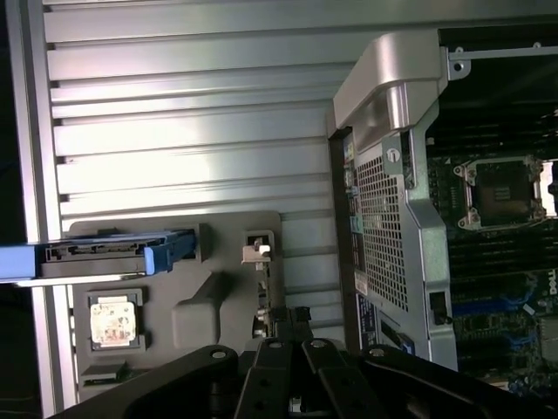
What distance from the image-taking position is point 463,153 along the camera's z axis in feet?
1.174

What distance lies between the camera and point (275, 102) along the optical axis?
1.202 feet

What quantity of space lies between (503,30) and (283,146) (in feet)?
0.693

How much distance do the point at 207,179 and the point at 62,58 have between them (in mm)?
199

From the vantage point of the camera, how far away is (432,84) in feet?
0.677

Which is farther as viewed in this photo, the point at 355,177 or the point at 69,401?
the point at 69,401

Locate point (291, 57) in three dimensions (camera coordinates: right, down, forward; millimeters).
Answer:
(15, -168, 366)

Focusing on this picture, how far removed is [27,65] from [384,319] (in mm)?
451

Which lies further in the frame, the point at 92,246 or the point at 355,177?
the point at 355,177

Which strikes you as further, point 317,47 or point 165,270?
point 317,47

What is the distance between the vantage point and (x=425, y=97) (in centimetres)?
20.7

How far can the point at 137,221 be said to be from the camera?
0.356m

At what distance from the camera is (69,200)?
35.8 centimetres

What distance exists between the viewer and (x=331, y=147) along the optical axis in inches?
13.90

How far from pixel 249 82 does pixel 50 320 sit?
1.071 ft

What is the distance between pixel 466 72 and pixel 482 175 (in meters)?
0.186

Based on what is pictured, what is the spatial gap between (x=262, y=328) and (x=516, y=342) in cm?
27.9

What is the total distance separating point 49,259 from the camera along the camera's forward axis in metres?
0.205

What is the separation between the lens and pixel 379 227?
27.2 cm

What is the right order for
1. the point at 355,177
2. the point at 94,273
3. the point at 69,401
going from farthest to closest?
the point at 69,401 → the point at 355,177 → the point at 94,273

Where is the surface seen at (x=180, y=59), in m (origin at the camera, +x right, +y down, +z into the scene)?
(-0.103, -0.163, 0.362)

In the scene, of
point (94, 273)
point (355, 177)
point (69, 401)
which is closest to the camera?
point (94, 273)

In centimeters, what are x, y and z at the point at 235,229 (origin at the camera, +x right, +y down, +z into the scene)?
(-4.4, 1.6, 36.2)
